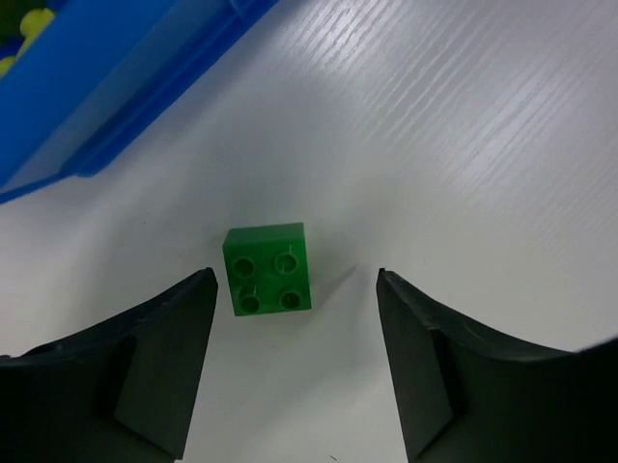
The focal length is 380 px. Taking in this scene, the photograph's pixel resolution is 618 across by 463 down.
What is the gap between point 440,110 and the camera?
5.72 inches

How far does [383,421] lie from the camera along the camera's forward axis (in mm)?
198

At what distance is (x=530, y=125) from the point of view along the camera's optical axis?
0.149 m

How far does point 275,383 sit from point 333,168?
0.359 feet

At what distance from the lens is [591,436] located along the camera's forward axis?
0.042 metres

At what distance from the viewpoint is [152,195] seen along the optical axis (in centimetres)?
15.1

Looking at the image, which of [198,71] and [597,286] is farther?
[597,286]

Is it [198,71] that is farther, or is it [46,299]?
[46,299]

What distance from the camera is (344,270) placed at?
167 mm

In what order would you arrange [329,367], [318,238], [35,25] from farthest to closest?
1. [329,367]
2. [318,238]
3. [35,25]

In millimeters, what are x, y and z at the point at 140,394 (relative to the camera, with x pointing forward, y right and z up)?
(84, -39, -36)

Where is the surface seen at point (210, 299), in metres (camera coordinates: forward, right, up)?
(0.142, -0.038, -0.025)

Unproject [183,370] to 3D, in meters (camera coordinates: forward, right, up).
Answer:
(0.113, -0.039, -0.042)

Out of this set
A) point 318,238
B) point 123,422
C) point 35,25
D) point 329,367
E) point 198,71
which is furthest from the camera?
point 329,367

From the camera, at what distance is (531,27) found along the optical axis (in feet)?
0.449

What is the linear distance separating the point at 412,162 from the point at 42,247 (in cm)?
15.7

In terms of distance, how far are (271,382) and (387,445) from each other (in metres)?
0.076

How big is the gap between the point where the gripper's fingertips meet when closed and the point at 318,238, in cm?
2.1

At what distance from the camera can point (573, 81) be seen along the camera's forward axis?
5.67 inches

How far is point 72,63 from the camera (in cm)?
6.0

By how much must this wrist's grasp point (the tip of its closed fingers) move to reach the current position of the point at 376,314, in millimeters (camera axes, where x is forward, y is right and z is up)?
(26, 36, -20)

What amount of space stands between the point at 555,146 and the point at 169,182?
15.6cm

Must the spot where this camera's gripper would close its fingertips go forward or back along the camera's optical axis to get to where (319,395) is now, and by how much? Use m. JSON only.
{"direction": "forward", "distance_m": 0.041}

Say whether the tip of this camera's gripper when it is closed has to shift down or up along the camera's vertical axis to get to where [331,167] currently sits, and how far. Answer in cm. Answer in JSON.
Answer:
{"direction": "up", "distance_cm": 4.4}

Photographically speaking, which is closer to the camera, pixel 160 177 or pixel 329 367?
pixel 160 177

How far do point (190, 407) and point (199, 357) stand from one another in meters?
0.016

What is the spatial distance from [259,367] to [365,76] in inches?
5.44
